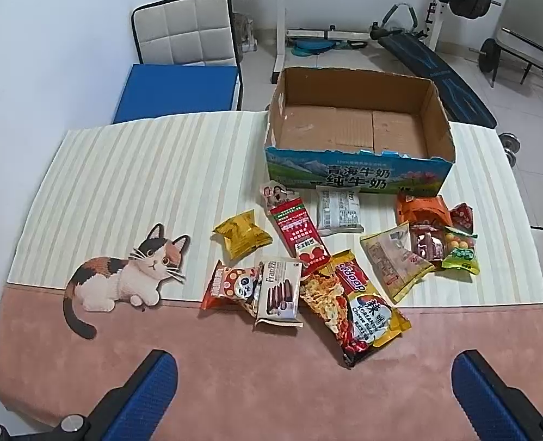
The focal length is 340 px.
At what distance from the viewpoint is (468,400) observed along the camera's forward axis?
8.6 cm

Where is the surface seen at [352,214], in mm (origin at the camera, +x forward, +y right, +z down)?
(551, 136, -11)

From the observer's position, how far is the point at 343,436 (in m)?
0.387

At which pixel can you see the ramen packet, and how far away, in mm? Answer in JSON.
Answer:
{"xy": [355, 312], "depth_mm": 450}

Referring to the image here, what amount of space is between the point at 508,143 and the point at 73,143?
1882 millimetres

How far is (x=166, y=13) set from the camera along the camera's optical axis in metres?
1.010

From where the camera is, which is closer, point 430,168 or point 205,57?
point 430,168

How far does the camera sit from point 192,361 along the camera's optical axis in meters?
0.467

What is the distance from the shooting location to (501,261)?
499mm

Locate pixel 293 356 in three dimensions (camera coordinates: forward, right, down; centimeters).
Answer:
(45.8, 2.9, 19.7)

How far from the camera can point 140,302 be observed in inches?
20.62

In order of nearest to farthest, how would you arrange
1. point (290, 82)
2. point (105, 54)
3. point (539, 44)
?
1. point (290, 82)
2. point (105, 54)
3. point (539, 44)

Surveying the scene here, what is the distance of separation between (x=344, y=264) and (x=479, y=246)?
26.4cm

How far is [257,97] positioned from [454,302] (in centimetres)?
162.7

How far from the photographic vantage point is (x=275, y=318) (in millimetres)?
470

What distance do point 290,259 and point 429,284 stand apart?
0.230 m

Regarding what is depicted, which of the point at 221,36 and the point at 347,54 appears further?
the point at 347,54

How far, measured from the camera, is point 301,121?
694 millimetres
